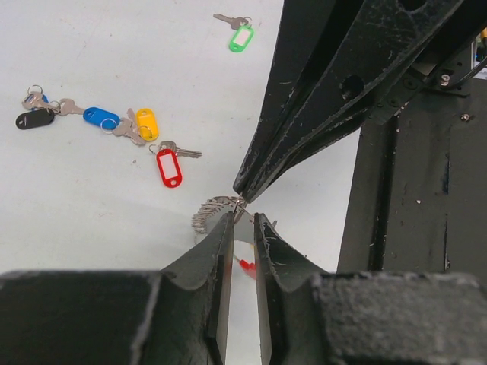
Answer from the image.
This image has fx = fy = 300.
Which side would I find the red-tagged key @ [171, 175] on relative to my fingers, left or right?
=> left
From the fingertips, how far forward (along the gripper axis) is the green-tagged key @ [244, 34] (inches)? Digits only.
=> 13.6
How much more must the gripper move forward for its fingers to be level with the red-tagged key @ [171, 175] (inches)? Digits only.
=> 5.5
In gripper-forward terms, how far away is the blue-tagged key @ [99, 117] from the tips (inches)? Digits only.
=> 8.4
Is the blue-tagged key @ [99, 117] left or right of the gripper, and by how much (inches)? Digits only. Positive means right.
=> -7.0
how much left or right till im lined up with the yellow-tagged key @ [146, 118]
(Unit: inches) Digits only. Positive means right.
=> -4.6
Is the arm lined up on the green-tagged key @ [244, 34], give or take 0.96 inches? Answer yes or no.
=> no
